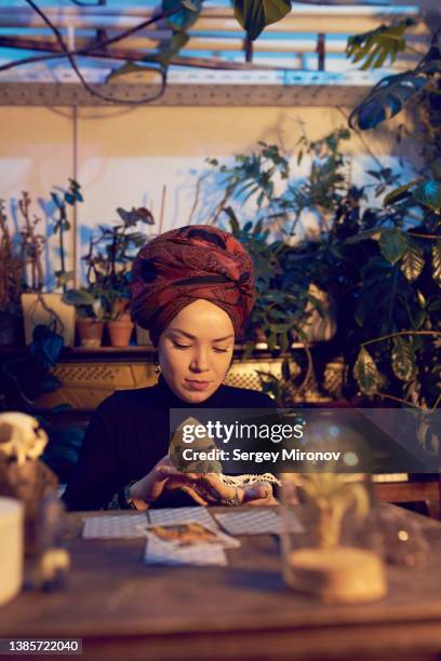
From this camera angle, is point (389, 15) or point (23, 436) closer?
point (23, 436)

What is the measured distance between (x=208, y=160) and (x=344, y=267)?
884mm

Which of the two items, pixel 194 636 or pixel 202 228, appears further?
pixel 202 228

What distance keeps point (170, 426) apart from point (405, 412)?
62.3 inches

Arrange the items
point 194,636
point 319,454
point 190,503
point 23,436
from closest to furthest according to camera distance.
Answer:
point 194,636 < point 23,436 < point 190,503 < point 319,454

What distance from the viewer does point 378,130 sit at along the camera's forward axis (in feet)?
12.8

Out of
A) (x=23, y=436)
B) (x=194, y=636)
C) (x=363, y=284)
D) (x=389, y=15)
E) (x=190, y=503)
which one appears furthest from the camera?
(x=389, y=15)

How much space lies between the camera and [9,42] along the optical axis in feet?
11.4

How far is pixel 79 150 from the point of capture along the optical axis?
148 inches

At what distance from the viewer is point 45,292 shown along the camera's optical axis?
3.54m

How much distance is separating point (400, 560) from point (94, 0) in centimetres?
328

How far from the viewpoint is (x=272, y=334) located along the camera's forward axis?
317 centimetres

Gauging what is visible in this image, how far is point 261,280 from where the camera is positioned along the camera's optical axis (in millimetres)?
3242

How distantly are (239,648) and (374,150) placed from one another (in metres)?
3.47

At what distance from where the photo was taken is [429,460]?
314 centimetres

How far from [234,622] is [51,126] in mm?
3364

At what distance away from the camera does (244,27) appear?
279cm

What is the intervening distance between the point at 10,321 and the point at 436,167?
187 centimetres

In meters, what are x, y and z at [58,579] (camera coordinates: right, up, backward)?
(-0.19, -0.29, -0.89)

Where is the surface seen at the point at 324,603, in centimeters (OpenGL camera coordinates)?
(12, -30, -84)

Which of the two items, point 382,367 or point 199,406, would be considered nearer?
point 199,406

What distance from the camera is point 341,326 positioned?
3.41 m

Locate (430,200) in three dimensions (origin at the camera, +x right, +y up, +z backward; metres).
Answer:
(0.76, 0.47, -2.74)
